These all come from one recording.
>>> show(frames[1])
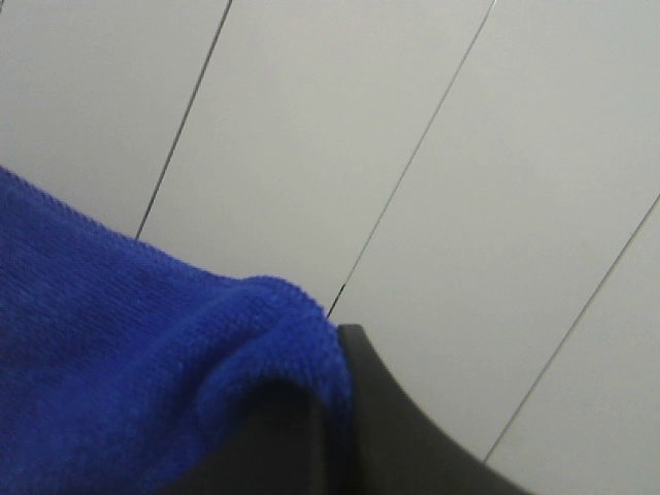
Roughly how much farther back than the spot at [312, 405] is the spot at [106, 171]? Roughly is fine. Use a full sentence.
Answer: With the spot at [312, 405] set to zero depth, the spot at [106, 171] sits at 0.69 meters.
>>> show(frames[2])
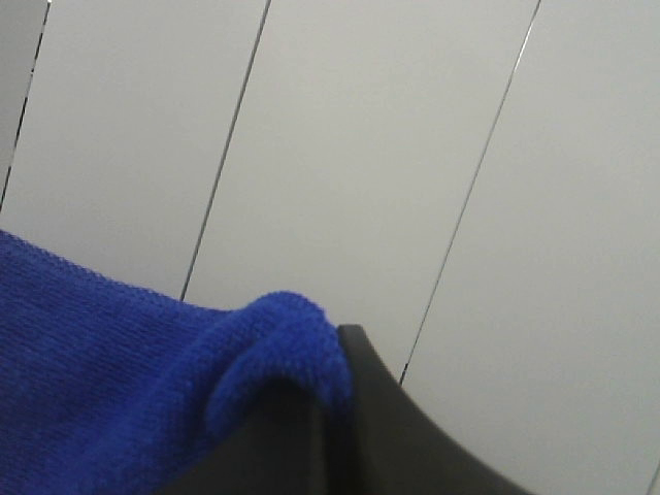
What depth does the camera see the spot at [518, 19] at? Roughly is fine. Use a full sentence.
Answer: From where the picture was taken, the spot at [518, 19] is about 0.58 meters away.
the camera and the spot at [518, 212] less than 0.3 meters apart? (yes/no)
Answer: No
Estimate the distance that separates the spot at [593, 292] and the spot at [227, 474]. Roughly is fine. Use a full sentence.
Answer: Between the spot at [593, 292] and the spot at [227, 474], the distance is 0.63 meters.
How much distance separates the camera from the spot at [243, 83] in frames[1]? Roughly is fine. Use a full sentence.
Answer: The distance from the camera to the spot at [243, 83] in frames[1] is 0.71 meters.
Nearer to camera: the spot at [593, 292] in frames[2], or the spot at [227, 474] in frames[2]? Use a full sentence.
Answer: Of the spot at [227, 474] in frames[2] and the spot at [593, 292] in frames[2], the one nearer the lens is the spot at [227, 474] in frames[2].
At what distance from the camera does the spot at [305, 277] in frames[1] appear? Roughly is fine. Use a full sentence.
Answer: The spot at [305, 277] in frames[1] appears at a camera distance of 0.78 meters.
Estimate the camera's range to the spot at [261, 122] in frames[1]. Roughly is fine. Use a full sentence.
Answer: The estimated depth of the spot at [261, 122] in frames[1] from the camera is 0.73 meters.
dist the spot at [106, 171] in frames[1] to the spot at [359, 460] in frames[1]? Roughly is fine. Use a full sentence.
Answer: The 3D distance between the spot at [106, 171] in frames[1] and the spot at [359, 460] in frames[1] comes to 0.78 meters.
